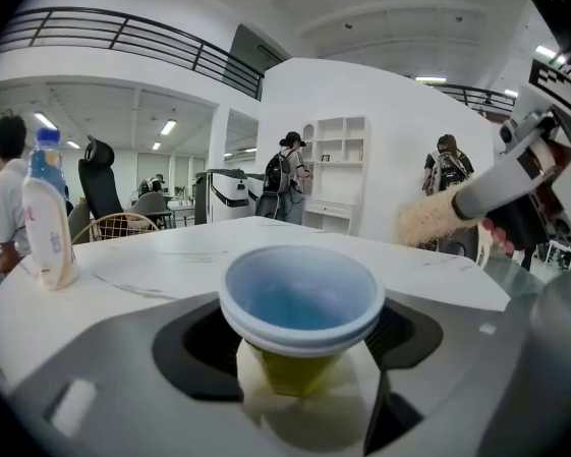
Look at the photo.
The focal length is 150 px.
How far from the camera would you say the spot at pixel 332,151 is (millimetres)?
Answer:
2016 millimetres from the camera.
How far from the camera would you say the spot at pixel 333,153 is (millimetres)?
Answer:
2016 millimetres from the camera.
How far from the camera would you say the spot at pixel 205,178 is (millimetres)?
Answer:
1855 millimetres from the camera.
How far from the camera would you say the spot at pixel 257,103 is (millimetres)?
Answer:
2667 millimetres from the camera.
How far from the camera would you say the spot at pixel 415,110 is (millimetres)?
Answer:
1200 millimetres from the camera.
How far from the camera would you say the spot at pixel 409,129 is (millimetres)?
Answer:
1321 millimetres from the camera.
